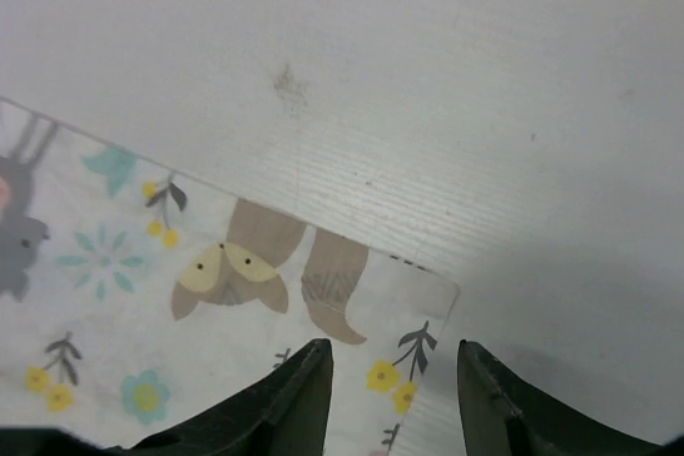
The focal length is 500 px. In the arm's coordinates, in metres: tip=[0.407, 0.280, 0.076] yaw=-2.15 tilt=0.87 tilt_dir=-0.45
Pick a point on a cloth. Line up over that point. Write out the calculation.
Cloth: pixel (153, 290)
Going straight down, the gripper lands at: (418, 330)
Offset right in the image ≈ -0.124 m
Offset up in the image ≈ 0.018 m
Image right, in the arm's axes = (cos(yaw), sin(yaw)) = (cos(-2.15), sin(-2.15)) = (-0.547, -0.837)
Image up, in the arm's axes = (-sin(yaw), cos(yaw)) = (0.837, -0.547)
Move = offset right × image right + offset up × image up = -0.124 × (-0.547, -0.837) + 0.018 × (0.837, -0.547) = (0.083, 0.094) m
Goal = tip + move = (0.407, 0.280) + (0.083, 0.094) = (0.490, 0.374) m
Distance to move = √(0.083² + 0.094²) = 0.125 m
Lined up before the move (within 0.02 m)? 0.125 ≥ 0.02, so no
